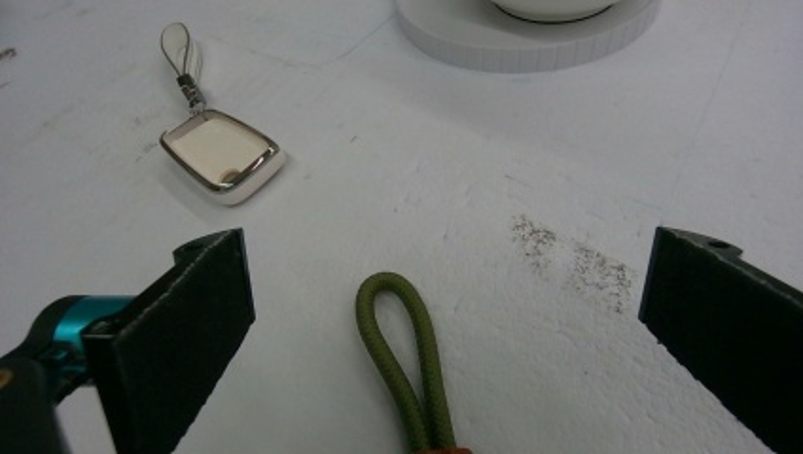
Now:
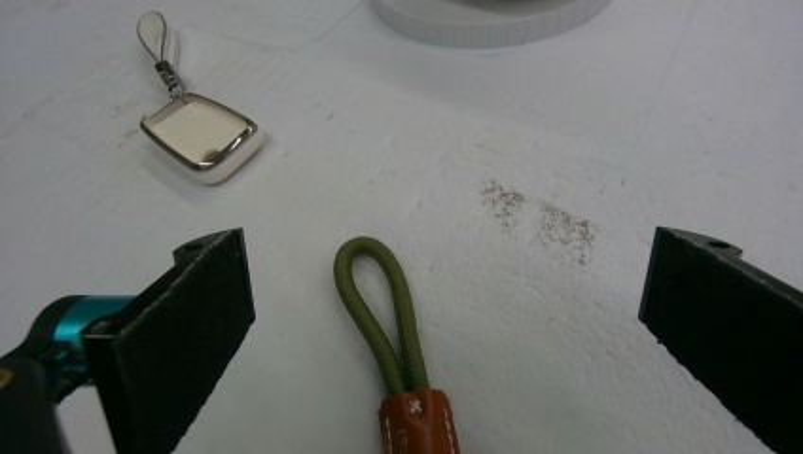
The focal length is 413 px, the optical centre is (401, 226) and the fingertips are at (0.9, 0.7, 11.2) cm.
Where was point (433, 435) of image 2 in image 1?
out of view
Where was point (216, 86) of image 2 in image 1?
[238, 101]
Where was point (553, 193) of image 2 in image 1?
[587, 233]
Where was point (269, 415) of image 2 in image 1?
out of view
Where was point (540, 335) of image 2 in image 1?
[574, 390]
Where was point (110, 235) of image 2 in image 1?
[124, 254]
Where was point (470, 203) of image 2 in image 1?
[499, 239]
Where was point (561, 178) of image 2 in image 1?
[595, 217]
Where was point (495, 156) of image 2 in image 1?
[525, 189]
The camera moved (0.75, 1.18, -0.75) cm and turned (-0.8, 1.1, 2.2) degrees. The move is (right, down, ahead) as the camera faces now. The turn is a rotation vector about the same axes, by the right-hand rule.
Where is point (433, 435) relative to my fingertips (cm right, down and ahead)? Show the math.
Match in image 1: out of view, so can't triangulate
Depth by eye ≈ 12.6 cm
Right of the camera = (x - centre x) × depth / focal length = (433 - 401) × 12.6 / 413 = 1.0 cm
Down from the camera = (y - centre y) × depth / focal length = (435 - 226) × 12.6 / 413 = 6.4 cm
Offset = (right, down, depth) - fingertips = (1.0, 6.4, 12.6) - (0.9, 0.7, 11.2) = (0.1, 5.7, 1.4) cm
Between the fingers? no
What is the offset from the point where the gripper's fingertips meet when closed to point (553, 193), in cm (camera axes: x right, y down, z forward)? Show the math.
Match in image 1: (587, 233)
Lens distortion: small
Without the rotation = (587, 233) rotated by (0.8, -1.1, -2.2) degrees = (578, 220)
Disparity in y = 220 - 193 = 27 px
Pixels from centre = 220 - 226 = -6 px
Depth = (focal length × move down - pixels from centre × move ahead) / disparity = (413 × 1.18 - (-6) × (-0.75)) / 27 = (487.34 - 4.5) / 27 = 482.84 / 27 = 17.9 cm
Right of the camera = (x - centre x) × depth / focal length = (553 - 401) × 17.9 / 413 = 6.6 cm
Down from the camera = (y - centre y) × depth / focal length = (193 - 226) × 17.9 / 413 = -1.4 cm
Offset = (right, down, depth) - fingertips = (6.6, -1.4, 17.9) - (0.9, 0.7, 11.2) = (5.7, -2.1, 6.7) cm
Between the fingers? no
